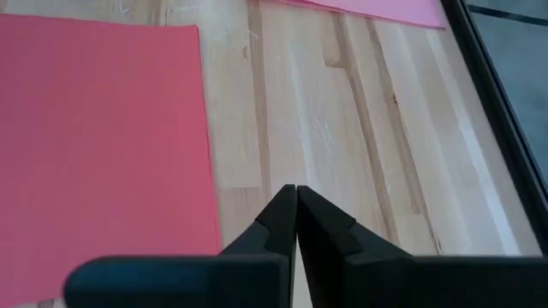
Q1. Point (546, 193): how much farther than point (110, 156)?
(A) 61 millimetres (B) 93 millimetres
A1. (B)

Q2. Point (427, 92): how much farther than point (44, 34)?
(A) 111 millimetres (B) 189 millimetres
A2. (A)

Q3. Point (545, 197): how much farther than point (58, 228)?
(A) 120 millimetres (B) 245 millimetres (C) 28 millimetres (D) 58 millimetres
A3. (A)

